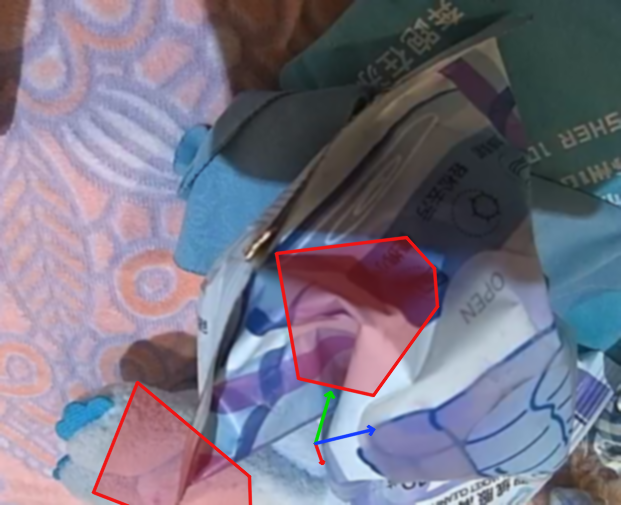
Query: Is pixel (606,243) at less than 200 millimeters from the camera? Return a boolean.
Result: True
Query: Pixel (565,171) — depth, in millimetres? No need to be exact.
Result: 88 millimeters.
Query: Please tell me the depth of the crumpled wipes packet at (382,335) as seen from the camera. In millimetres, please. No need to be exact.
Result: 56 millimeters.
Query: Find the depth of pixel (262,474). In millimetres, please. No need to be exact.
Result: 120 millimeters.
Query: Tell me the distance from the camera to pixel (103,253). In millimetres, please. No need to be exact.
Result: 121 millimeters.
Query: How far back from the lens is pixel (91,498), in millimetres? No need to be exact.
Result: 123 millimeters.
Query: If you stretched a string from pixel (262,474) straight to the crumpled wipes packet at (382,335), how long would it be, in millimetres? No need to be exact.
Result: 82 millimeters.
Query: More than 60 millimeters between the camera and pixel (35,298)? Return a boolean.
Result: True
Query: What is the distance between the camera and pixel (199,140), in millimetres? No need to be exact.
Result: 109 millimeters.
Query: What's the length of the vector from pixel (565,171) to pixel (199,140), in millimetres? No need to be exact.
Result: 78 millimeters.
